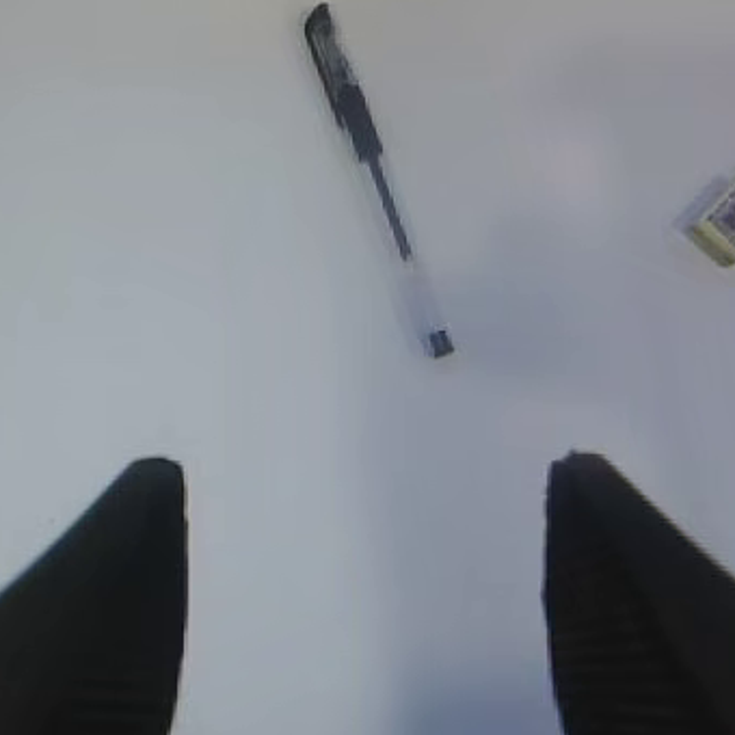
how far is the pen at column 336, row 72 away from the gripper tips
A) 32.3cm
B) 17.7cm
C) 9.7cm
Answer:
A
